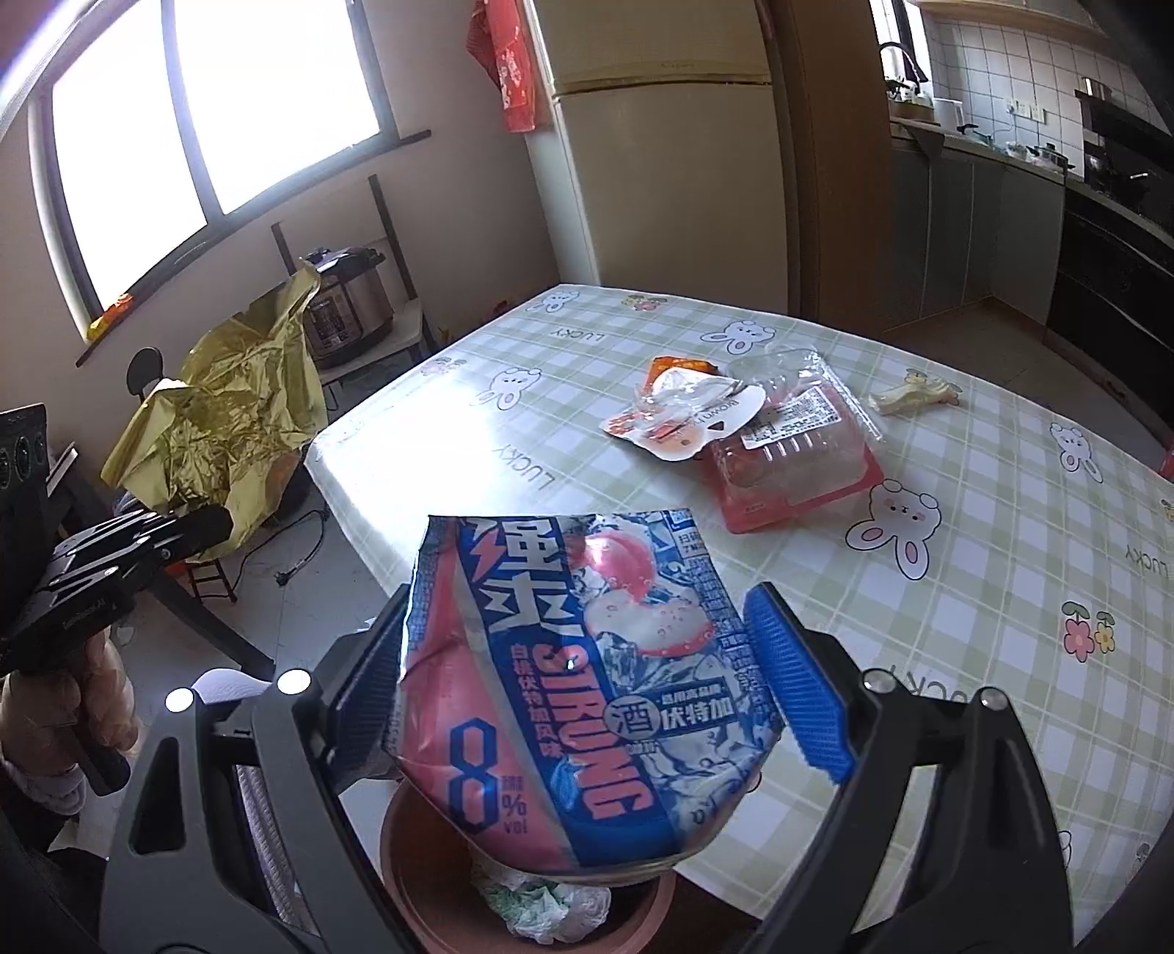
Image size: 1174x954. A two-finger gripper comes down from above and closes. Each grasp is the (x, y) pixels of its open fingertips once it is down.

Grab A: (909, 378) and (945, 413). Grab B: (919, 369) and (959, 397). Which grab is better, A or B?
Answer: A

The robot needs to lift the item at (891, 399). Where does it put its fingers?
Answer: [[891, 383], [934, 414]]

